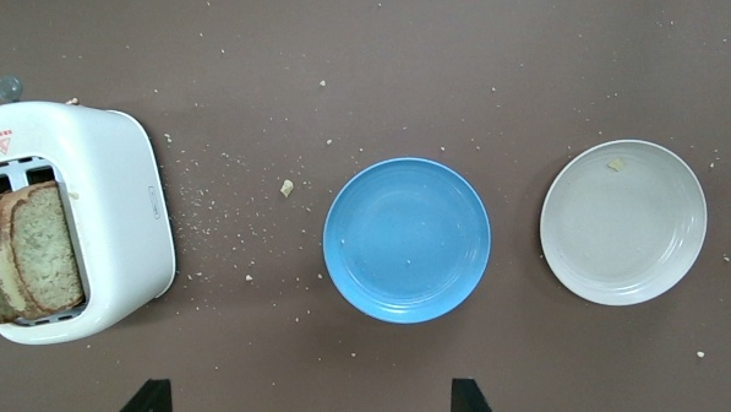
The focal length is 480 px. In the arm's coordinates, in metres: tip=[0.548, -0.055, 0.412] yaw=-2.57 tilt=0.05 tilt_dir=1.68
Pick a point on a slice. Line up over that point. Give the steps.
Slice: pixel (27, 236)
Where the gripper would land: (342, 217)
Offset right in the picture ≈ -0.245 m
Offset up in the picture ≈ 0.018 m, ignoring height (the point only appears below the landing spot because of the viewpoint)
Picture right, in the arm's axes = (cos(yaw), sin(yaw)) = (cos(-2.57), sin(-2.57)) = (-0.841, -0.541)
Picture up, in the arm's axes = (-sin(yaw), cos(yaw)) = (0.541, -0.841)
Move = offset right * picture right + offset up * picture up = -0.245 * (-0.841, -0.541) + 0.018 * (0.541, -0.841) = (0.216, 0.117) m
Target = tip + move = (0.548, -0.055) + (0.216, 0.117) = (0.764, 0.062) m
Length of the move = sqrt(0.216^2 + 0.117^2) = 0.246 m
Lined up before the move (within 0.02 m)? 0.246 >= 0.02, so no
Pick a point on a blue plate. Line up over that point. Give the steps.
Blue plate: pixel (405, 234)
Where the gripper would land: (342, 217)
Offset right in the picture ≈ 0.076 m
Offset up in the picture ≈ -0.023 m
Picture right, in the arm's axes = (cos(yaw), sin(yaw)) = (cos(-2.57), sin(-2.57)) = (-0.841, -0.541)
Picture up, in the arm's axes = (-sin(yaw), cos(yaw)) = (0.541, -0.841)
Move = offset right * picture right + offset up * picture up = 0.076 * (-0.841, -0.541) + (-0.023) * (0.541, -0.841) = (-0.076, -0.022) m
Target = tip + move = (0.548, -0.055) + (-0.076, -0.022) = (0.472, -0.077) m
Length of the move = sqrt((-0.076)^2 + (-0.022)^2) = 0.079 m
Lined up before the move (within 0.02 m)? 0.079 >= 0.02, so no
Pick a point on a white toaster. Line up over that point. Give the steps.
White toaster: pixel (14, 146)
Where the gripper would land: (342, 217)
Offset right in the picture ≈ -0.284 m
Offset up in the picture ≈ 0.090 m
Picture right, in the arm's axes = (cos(yaw), sin(yaw)) = (cos(-2.57), sin(-2.57)) = (-0.841, -0.541)
Picture up, in the arm's axes = (-sin(yaw), cos(yaw)) = (0.541, -0.841)
Move = offset right * picture right + offset up * picture up = -0.284 * (-0.841, -0.541) + 0.090 * (0.541, -0.841) = (0.288, 0.078) m
Target = tip + move = (0.548, -0.055) + (0.288, 0.078) = (0.836, 0.023) m
Length of the move = sqrt(0.288^2 + 0.078^2) = 0.298 m
Lined up before the move (within 0.02 m)? 0.298 >= 0.02, so no
